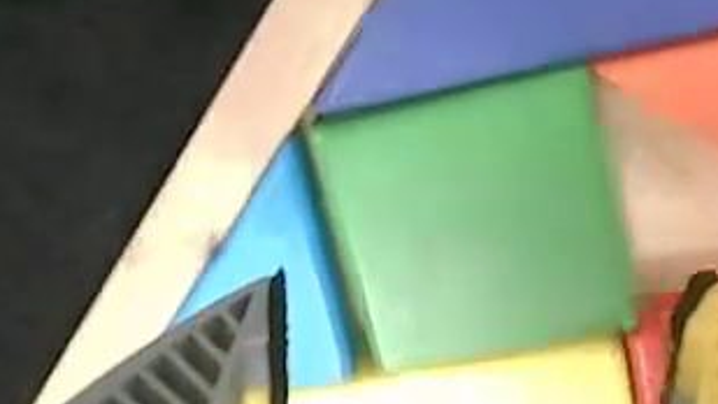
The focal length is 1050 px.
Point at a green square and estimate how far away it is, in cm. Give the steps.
Pixel: (472, 207)
Endpoints: (337, 254), (617, 194)
Size in pixels = sqrt((617 - 337)^2 + (254 - 194)^2) = 286 px
Physical size ≈ 3.6 cm
Depth = focal length * physical size / size in pixels = 1050 * 3.6 / 286 = 13.2 cm
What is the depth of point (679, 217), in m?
0.134
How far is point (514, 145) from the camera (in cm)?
13.0
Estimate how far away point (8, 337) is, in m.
0.147
